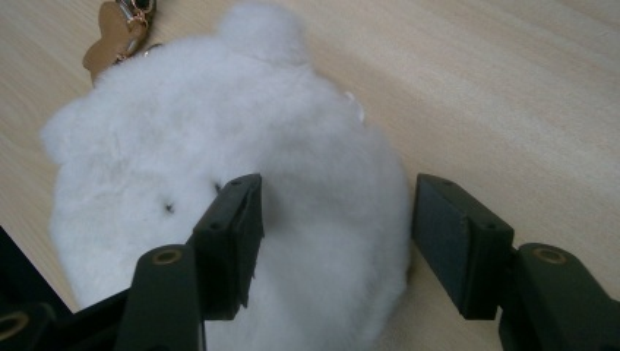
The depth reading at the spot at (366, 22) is 12.1 cm.
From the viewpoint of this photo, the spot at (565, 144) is 9.9 cm away.
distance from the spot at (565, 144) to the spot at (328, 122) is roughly 7.4 cm
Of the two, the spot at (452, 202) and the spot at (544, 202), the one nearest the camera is the spot at (452, 202).
